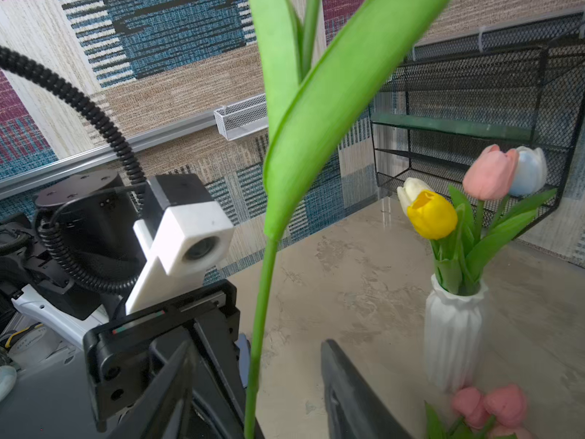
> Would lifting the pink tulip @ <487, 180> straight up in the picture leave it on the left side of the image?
no
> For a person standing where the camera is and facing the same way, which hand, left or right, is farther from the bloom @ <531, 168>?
left
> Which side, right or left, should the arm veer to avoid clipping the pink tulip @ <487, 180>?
left
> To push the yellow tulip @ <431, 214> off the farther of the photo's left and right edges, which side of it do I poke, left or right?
right
